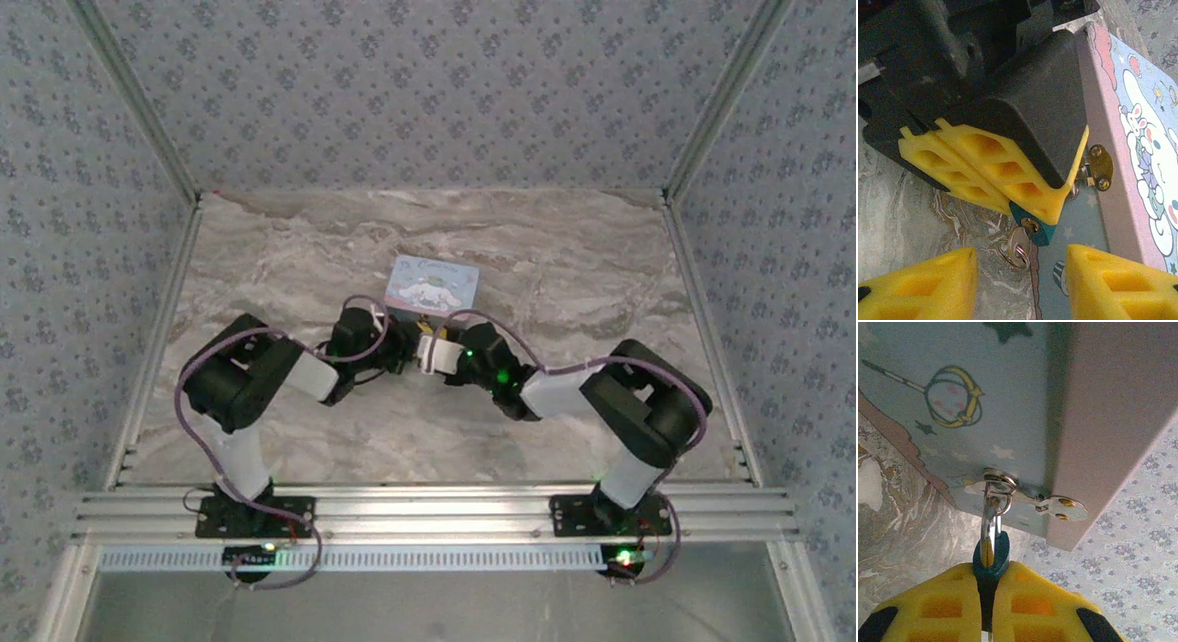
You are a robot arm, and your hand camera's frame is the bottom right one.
Query: How far is the padlock located at (991,555) from the tool's pointing line, up or down, in the wrist camera image in metres? Digits only. Count down as positive.
Result: -0.016
Query: Depth to the silvery shackle located at (991,518), please. Report lengths in metres. Digits only.
Result: 0.081
Query: Move the jaws to point at the silvery shackle located at (991,518): how far each way in metres? Digits only. Use signs: + is right and down.
Result: (0.002, -0.026)
